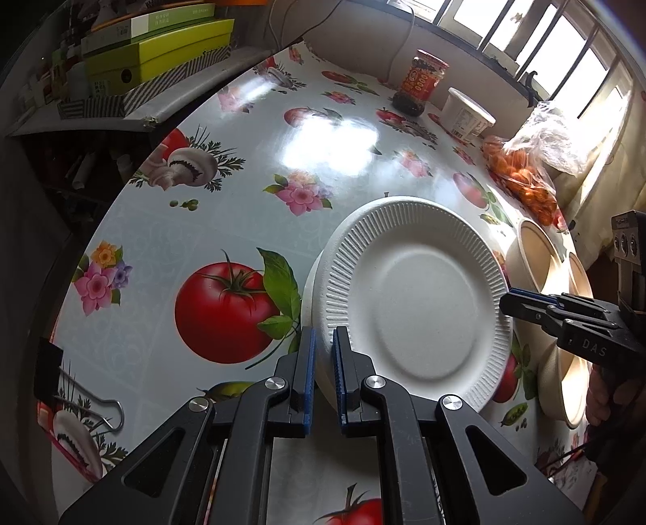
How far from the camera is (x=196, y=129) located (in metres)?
0.206

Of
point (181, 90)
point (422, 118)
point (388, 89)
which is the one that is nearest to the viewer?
point (181, 90)

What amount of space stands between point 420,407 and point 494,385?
0.124 meters

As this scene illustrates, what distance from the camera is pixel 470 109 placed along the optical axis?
338mm

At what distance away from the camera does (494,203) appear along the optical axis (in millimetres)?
319

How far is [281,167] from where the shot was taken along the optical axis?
0.715 feet

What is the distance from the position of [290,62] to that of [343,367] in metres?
0.506

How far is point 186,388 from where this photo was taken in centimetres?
11.9

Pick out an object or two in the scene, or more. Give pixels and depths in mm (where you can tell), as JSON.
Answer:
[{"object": "binder clip", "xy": [53, 372]}, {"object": "white ribbed paper plate", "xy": [420, 299], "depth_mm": 165}]

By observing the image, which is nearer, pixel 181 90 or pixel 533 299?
pixel 533 299

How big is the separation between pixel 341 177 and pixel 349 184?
12 mm

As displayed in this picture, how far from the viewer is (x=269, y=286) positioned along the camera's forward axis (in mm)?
163

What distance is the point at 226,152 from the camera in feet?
0.691

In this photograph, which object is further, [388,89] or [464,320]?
[388,89]

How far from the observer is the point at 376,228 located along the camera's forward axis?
16.5cm

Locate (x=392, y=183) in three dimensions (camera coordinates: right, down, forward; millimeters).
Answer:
(77, -95, 250)

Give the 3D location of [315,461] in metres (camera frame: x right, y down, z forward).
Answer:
(-0.003, 0.115, 0.117)

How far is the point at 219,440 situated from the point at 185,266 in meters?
0.124
